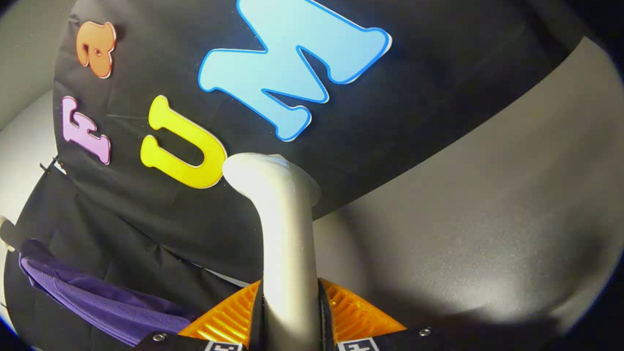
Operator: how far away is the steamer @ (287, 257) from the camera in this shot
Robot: 122 mm
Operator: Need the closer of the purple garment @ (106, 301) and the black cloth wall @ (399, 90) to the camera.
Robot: the purple garment
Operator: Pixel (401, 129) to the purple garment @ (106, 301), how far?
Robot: 635 mm
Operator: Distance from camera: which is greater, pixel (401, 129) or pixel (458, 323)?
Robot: pixel (401, 129)
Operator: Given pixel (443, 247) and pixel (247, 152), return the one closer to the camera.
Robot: pixel (443, 247)
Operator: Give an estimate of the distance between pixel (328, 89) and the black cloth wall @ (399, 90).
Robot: 137 mm
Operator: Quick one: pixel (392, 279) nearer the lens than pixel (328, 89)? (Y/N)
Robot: Y
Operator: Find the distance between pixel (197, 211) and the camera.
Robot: 786 mm
